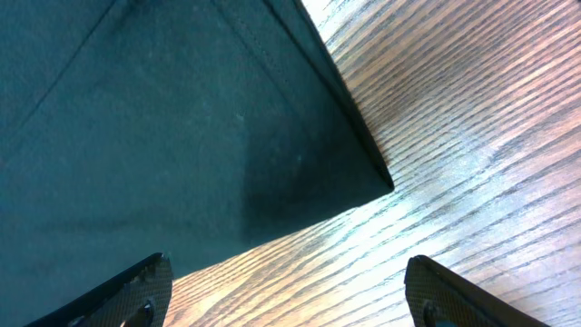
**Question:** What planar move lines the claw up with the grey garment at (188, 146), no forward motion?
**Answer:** Left 5.3 cm, up 1.4 cm

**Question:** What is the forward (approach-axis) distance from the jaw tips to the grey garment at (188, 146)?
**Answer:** 7.4 cm

